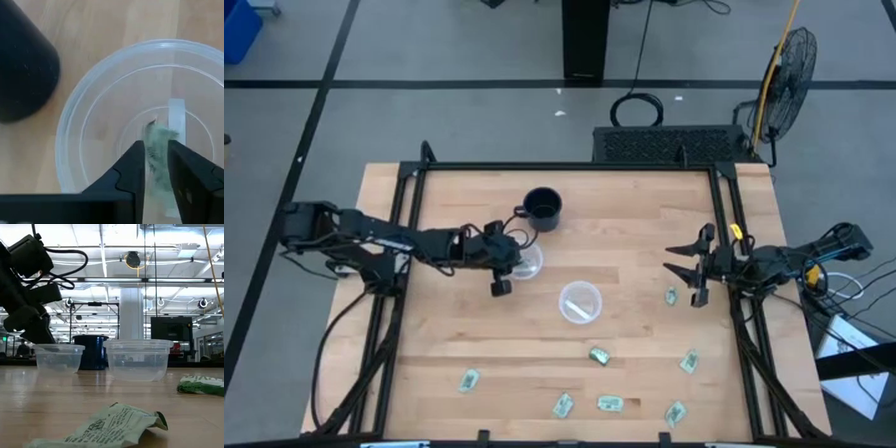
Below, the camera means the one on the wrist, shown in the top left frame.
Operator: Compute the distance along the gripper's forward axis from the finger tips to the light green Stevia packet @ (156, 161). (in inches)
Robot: 0.7
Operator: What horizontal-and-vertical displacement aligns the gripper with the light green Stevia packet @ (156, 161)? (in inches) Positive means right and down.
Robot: [+0.1, +0.8]
